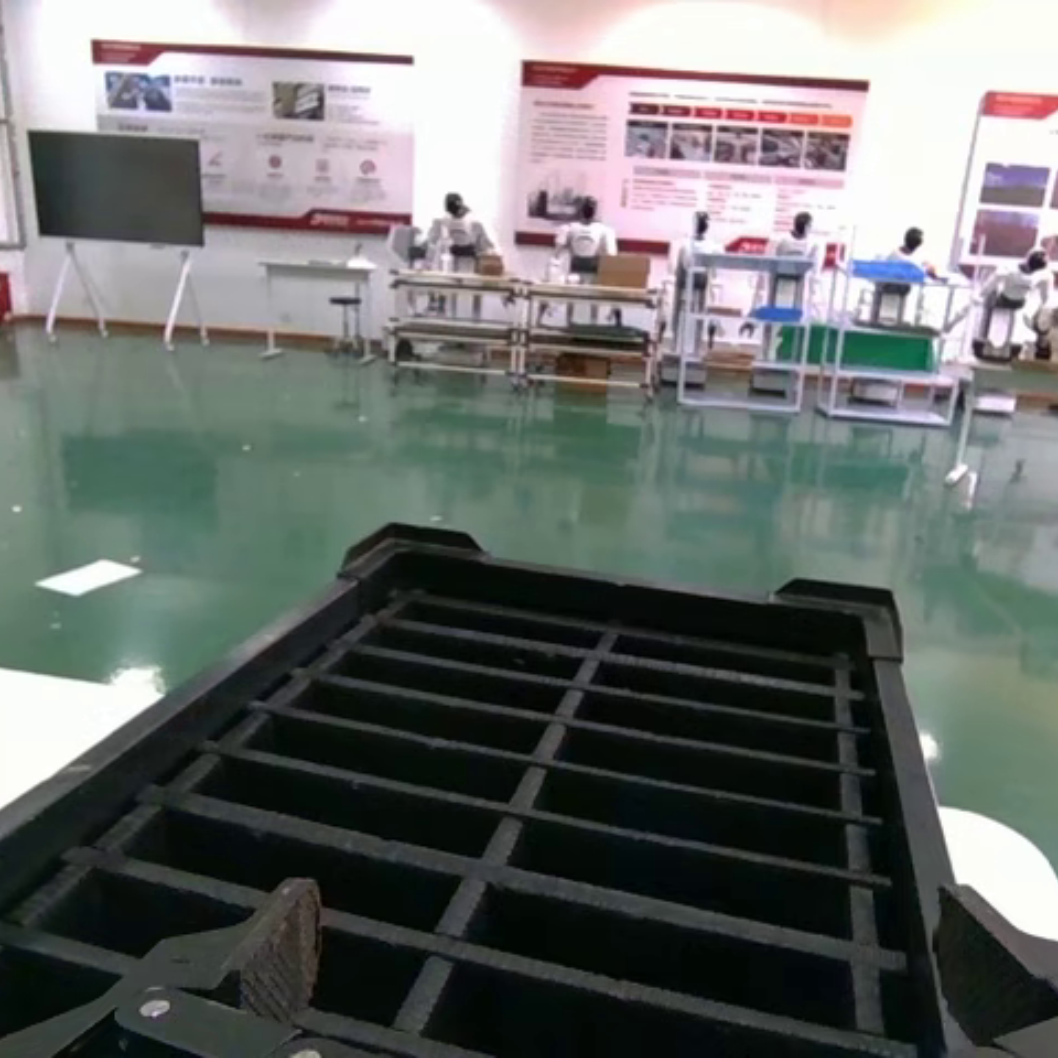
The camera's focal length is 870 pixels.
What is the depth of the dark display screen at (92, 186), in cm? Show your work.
Actual size ≈ 124.4 cm
Edges: (31, 183), (200, 193)
Apparent size = √((200 - 31)² + (193 - 183)²) = 169 px
Distance from the camera = focal length · actual size / apparent size = 870 · 124.4 / 169 = 640.4 cm
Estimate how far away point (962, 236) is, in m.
5.880
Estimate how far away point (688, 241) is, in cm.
585.8
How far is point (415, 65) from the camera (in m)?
6.020
